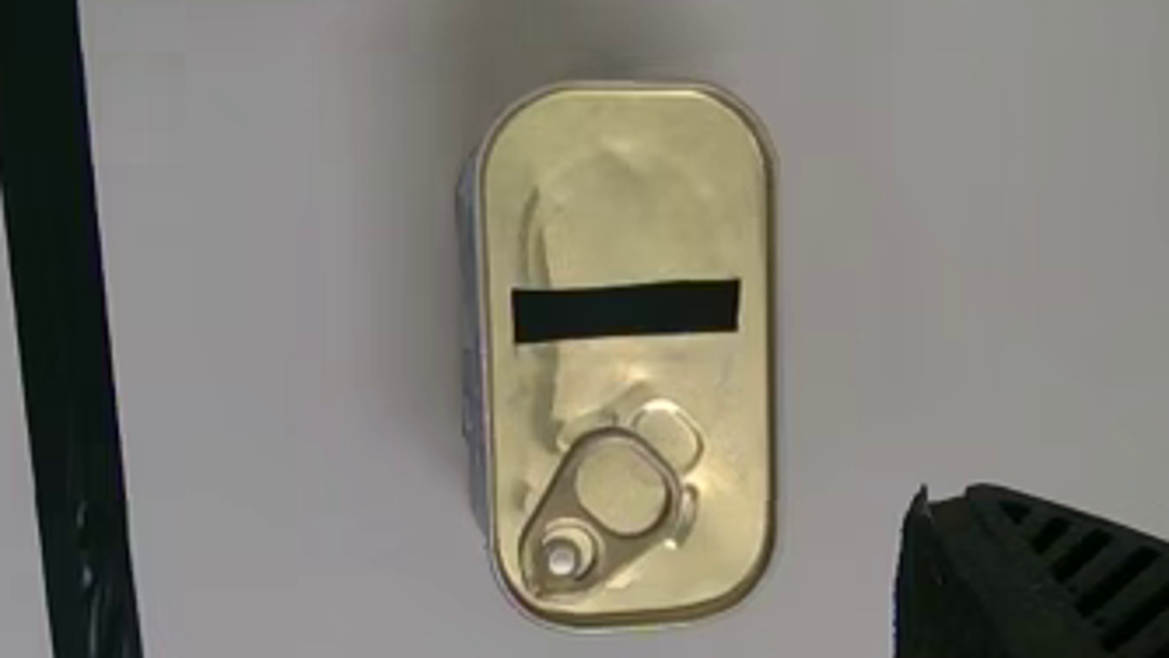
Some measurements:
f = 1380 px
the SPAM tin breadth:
58 millimetres.
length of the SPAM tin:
100 millimetres.
